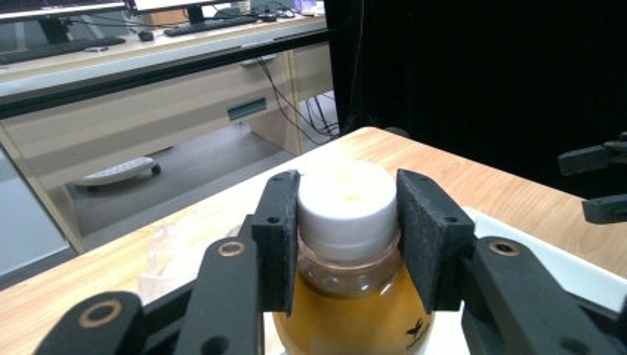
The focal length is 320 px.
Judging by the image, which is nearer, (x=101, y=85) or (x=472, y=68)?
(x=101, y=85)

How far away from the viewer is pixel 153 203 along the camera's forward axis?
1626mm

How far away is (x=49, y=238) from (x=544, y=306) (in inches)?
64.00

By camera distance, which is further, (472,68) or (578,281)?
(472,68)

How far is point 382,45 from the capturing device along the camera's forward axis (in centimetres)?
156.8

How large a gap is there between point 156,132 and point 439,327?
1362mm

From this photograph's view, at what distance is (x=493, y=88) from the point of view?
1.28 meters

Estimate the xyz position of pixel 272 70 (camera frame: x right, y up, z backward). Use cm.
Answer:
(-19.6, 53.0, -159.1)

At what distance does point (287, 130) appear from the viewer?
1882 mm

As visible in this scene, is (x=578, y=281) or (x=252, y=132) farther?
(x=252, y=132)

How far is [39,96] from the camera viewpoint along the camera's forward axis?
835 millimetres

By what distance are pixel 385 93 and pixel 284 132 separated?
0.62m

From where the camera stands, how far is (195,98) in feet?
4.63

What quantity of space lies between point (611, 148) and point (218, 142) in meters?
2.08

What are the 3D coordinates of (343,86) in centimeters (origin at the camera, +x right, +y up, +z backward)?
(15.8, 45.4, -160.9)

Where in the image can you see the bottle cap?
[343, 195]

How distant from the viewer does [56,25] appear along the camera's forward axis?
134.2cm

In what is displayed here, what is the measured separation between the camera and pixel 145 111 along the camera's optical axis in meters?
1.31
